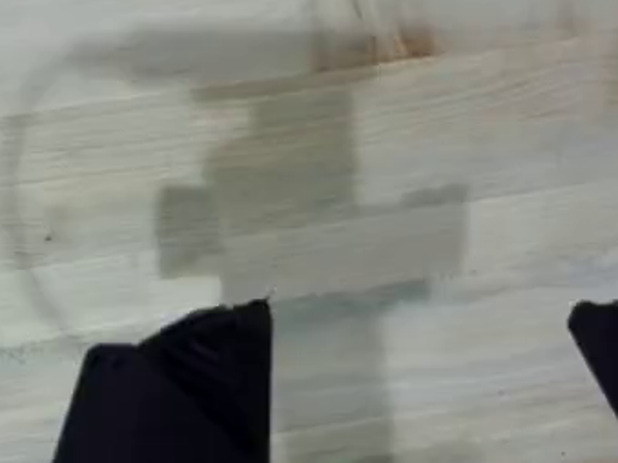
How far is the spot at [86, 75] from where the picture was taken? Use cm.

Around 38.9 centimeters

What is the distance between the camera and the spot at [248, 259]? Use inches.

Around 16.6 inches

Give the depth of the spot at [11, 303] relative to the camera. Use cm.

Around 40.5 centimeters

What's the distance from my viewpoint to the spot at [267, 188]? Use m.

Around 0.415 meters

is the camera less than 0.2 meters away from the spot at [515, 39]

No

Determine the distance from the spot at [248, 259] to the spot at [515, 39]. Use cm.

Around 21.2 centimeters

